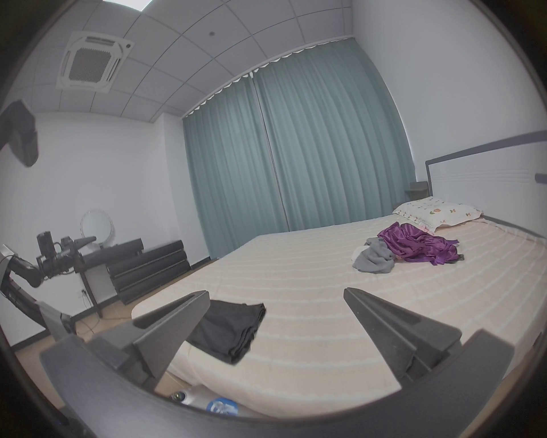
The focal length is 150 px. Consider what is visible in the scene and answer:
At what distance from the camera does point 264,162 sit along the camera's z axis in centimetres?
191.3

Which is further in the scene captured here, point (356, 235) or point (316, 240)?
point (316, 240)

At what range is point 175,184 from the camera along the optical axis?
7.182 feet

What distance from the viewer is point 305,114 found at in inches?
62.85

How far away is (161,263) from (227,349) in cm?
215.8

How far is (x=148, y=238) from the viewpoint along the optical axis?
6.178ft

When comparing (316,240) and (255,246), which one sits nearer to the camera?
(316,240)

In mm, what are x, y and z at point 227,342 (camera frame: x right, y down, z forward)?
(-127, 339, 327)

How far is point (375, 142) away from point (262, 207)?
1644 millimetres

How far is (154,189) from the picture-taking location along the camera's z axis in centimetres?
213.9

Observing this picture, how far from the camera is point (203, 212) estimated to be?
2489 mm

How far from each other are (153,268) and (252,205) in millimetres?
1704

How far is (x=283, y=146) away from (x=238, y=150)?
2.303ft

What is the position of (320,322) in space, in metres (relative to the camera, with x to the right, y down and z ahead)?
(0.131, 0.286, 0.352)

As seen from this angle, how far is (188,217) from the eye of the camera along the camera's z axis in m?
2.353

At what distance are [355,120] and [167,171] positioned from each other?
2.814 meters

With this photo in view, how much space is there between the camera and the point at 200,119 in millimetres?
2201

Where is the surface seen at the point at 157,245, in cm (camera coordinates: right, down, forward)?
(-187.7, 42.4, 200.8)

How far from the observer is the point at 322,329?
32.4 cm

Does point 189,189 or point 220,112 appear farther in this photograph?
point 189,189

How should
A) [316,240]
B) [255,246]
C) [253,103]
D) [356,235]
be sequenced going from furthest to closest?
[253,103] > [255,246] > [316,240] > [356,235]

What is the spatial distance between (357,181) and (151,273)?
292.4 centimetres

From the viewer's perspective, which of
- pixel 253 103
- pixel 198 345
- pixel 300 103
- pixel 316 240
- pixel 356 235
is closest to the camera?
pixel 198 345
